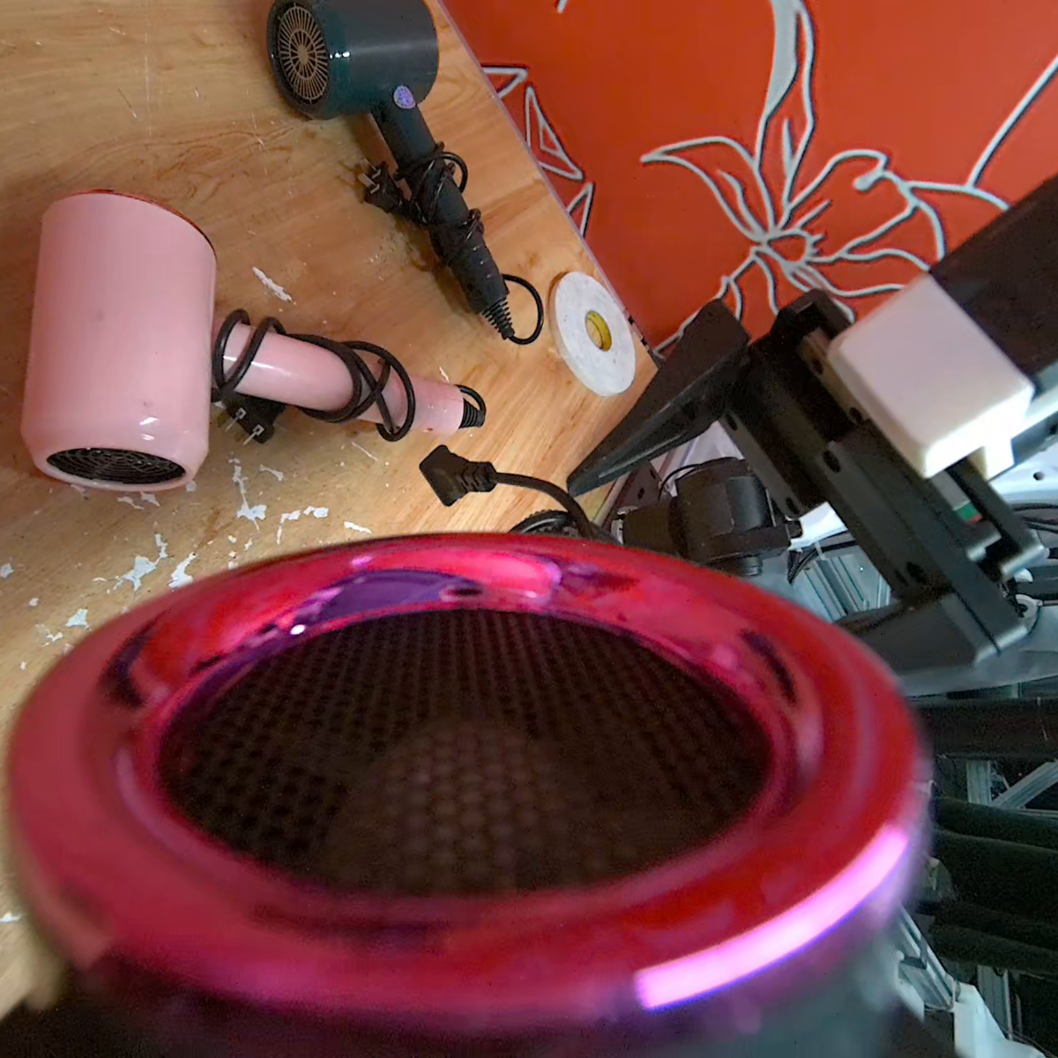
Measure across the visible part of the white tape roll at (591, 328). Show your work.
Physical span ~ 12.6 cm
Edge pixels: (572, 272), (611, 395)
Apparent span = sqrt((611 - 572)**2 + (395 - 272)**2) = 129 px
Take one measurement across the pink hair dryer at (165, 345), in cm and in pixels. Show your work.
Physical span ~ 18.4 cm
Edge pixels: (32, 332), (404, 371)
Apparent span = sqrt((404 - 32)**2 + (371 - 332)**2) = 374 px
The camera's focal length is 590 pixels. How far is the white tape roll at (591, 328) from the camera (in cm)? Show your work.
Distance from the camera = focal length * physical span / apparent span = 590 * 12.6 / 129 = 57.6 cm
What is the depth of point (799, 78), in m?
0.553
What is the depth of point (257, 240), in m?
0.390
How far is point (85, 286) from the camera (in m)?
0.251
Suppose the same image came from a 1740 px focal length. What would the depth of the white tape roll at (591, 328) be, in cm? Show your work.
Distance from the camera = focal length * physical span / apparent span = 1740 * 12.6 / 129 = 170.0 cm
